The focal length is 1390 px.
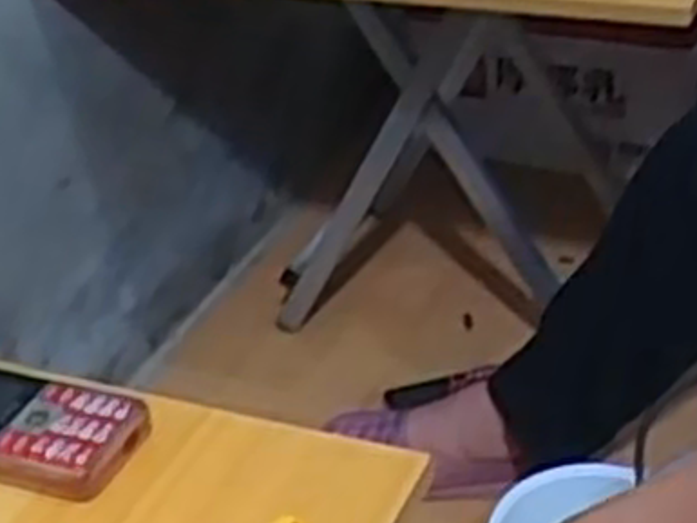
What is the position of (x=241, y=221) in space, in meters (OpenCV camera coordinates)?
(-0.135, -0.050, 1.747)

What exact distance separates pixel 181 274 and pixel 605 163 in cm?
56.1

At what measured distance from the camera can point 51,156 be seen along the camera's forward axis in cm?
137.4

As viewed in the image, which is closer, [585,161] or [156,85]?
[156,85]

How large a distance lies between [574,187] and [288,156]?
14.52 inches

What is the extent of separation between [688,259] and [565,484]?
21.9 centimetres

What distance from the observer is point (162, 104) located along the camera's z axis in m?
1.531

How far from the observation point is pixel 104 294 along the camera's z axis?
1478mm

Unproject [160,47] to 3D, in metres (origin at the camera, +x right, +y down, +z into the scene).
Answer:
(-0.205, -0.232, 1.498)

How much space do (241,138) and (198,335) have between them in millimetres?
257

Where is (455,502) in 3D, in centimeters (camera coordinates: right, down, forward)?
(9.7, 21.8, 126.8)

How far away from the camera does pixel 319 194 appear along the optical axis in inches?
72.24

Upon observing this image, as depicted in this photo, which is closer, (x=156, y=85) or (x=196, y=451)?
(x=196, y=451)

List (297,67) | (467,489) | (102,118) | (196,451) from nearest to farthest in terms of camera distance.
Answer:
(196,451), (467,489), (102,118), (297,67)

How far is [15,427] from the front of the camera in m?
0.630

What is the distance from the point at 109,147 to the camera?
146.5 cm

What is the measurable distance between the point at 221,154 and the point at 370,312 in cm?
26.3

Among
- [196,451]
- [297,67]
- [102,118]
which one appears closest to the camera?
[196,451]

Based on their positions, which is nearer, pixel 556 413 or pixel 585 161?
pixel 556 413

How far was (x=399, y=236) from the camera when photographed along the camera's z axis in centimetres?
176.1

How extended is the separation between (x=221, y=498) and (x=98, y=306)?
0.902m

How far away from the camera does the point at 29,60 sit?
4.354ft

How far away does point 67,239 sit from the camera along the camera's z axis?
1.405 m
